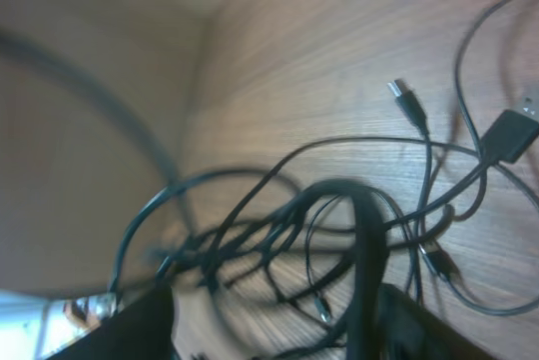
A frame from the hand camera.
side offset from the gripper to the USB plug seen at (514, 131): 0.16 metres right
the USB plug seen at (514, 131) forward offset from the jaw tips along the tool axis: 0.14 metres
